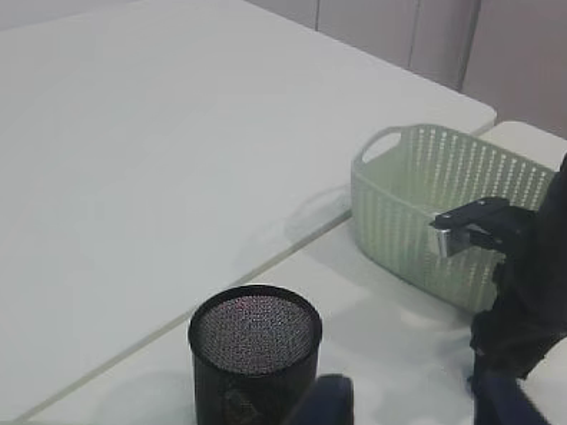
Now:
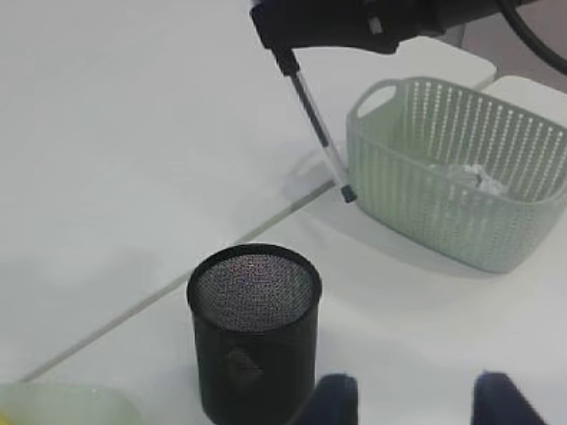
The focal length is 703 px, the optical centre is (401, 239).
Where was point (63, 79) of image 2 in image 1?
[73, 118]
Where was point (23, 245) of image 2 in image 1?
[26, 281]
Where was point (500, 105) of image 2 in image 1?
[501, 152]
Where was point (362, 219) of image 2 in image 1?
[365, 263]
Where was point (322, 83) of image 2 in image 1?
[327, 127]
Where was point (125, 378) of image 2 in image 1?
[122, 418]
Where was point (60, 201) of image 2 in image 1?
[65, 238]
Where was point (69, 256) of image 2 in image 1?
[71, 294]
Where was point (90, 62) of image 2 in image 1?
[100, 102]
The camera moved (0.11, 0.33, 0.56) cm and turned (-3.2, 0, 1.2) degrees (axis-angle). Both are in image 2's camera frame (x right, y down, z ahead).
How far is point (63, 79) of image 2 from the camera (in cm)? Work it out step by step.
In image 1: (73, 118)
Lens distortion: small
Without the rotation = (73, 118) rotated by (3.2, 0, -1.2) degrees = (66, 84)
Parallax in y = 84 - 79 = 5 px, too small to triangulate
Depth: about 81.5 cm
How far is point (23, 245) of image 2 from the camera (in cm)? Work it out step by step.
In image 1: (26, 281)
Lens distortion: small
Without the rotation = (26, 281) rotated by (3.2, 0, -1.2) degrees = (27, 250)
Parallax in y = 250 - 245 = 5 px, too small to triangulate
Depth: about 59.7 cm
